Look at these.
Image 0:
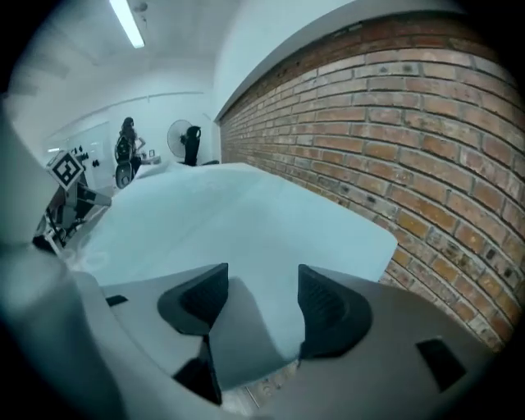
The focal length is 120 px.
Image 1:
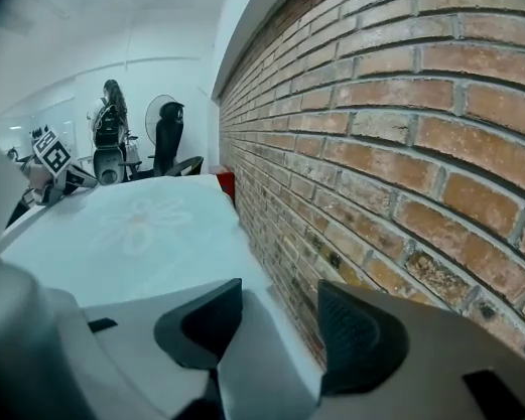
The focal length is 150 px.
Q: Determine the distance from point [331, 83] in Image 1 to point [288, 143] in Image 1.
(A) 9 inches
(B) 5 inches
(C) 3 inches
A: A
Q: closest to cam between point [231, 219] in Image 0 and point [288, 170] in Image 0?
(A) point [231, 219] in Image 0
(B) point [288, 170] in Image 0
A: A
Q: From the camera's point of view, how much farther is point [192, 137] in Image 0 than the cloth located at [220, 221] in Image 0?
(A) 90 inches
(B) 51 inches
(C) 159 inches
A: B
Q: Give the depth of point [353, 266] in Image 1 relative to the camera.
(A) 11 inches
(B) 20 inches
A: A
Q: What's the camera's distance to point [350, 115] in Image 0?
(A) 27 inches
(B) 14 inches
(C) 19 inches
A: B
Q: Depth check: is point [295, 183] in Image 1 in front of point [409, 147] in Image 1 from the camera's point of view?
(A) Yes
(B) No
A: B
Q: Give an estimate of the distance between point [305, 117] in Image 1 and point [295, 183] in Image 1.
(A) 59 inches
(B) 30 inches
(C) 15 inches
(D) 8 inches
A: D
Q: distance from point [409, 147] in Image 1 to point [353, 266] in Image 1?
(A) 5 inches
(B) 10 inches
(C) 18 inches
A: B
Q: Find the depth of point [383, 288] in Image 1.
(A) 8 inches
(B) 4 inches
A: A
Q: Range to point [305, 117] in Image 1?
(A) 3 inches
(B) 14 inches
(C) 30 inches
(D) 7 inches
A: B
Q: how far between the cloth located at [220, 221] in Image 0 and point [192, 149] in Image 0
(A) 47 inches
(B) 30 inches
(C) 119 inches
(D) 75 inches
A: D
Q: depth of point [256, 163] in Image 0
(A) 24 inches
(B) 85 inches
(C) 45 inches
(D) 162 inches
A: C
